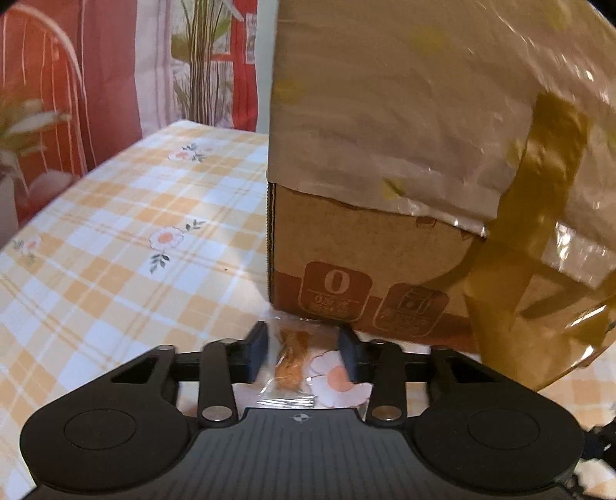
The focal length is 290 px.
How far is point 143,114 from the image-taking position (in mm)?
405

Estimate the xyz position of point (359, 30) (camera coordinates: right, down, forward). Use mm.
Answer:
(18, -73, 68)

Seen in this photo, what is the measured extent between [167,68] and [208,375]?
553 mm

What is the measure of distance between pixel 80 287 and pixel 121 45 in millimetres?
384

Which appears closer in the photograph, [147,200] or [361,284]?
[361,284]

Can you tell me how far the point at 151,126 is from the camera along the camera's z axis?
17.22 inches

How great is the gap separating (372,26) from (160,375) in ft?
0.410

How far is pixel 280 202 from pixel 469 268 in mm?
92

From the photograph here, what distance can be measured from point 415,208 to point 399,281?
0.140ft

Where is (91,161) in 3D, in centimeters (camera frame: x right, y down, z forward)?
(-33.0, -15.5, 34.1)

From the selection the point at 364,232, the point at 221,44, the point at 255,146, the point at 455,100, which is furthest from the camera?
the point at 221,44

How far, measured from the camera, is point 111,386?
0.061 metres

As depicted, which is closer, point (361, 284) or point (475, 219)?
point (475, 219)

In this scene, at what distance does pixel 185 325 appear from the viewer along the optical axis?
16.7 centimetres

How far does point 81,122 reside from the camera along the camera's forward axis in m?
0.289

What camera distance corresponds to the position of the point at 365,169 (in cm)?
10.2

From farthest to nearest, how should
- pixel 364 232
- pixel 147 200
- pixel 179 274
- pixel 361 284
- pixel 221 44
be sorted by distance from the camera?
pixel 221 44 > pixel 147 200 > pixel 179 274 > pixel 361 284 > pixel 364 232

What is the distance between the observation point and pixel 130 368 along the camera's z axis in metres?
0.075

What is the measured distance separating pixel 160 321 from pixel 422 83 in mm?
186

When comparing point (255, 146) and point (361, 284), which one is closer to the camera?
point (361, 284)

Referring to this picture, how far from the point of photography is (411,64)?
0.233 feet

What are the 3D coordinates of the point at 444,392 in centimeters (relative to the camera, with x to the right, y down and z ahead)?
(3.9, 3.6, 6.6)

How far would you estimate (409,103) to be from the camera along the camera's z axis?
0.081 m
